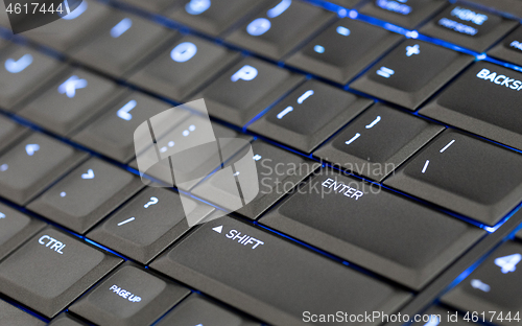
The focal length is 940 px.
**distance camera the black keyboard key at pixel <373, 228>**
19.0 cm

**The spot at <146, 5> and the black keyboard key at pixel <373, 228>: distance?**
9.4 cm

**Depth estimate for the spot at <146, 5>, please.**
24.5 cm

